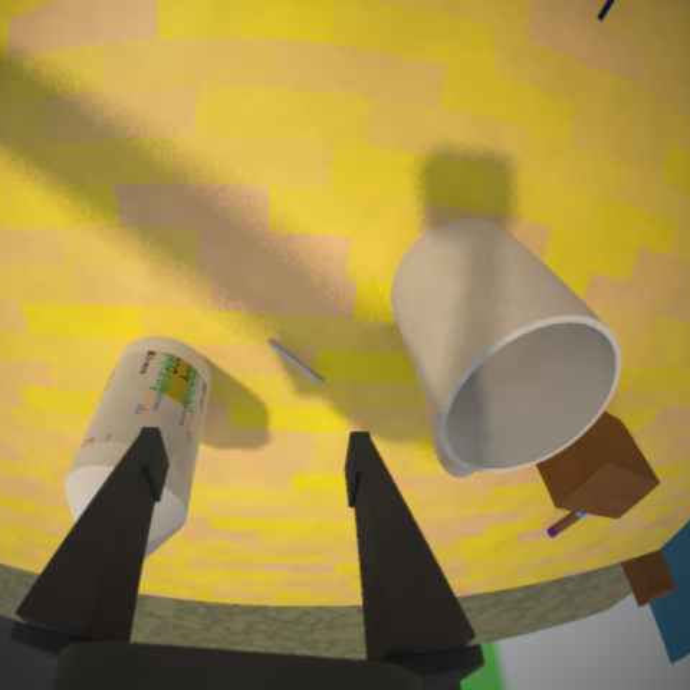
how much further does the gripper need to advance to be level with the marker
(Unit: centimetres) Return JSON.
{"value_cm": 11.5}
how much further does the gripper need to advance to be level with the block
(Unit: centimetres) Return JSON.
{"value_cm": 4.2}
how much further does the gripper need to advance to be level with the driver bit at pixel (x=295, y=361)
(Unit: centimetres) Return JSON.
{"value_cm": 11.1}
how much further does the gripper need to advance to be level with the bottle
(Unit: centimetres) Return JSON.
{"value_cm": 5.7}
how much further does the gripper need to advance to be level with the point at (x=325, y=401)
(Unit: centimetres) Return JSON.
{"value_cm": 11.6}
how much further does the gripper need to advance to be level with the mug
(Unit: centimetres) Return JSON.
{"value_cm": 6.6}
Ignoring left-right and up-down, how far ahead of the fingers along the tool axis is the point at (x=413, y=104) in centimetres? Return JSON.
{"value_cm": 11.1}
